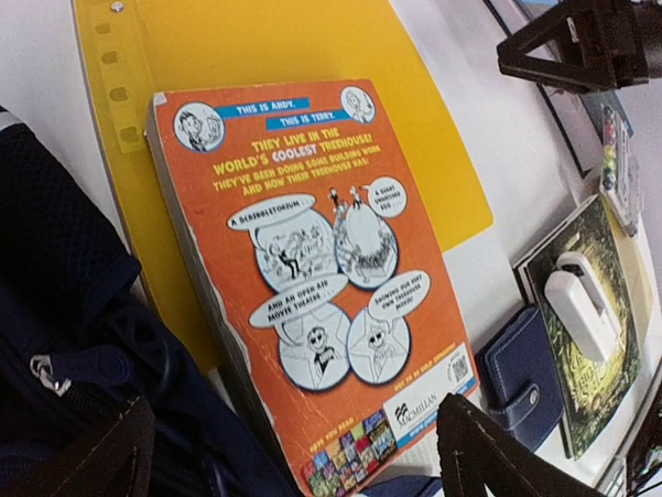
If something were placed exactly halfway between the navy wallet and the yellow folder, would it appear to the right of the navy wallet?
no
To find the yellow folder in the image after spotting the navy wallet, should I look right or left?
left
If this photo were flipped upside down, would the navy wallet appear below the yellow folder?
no
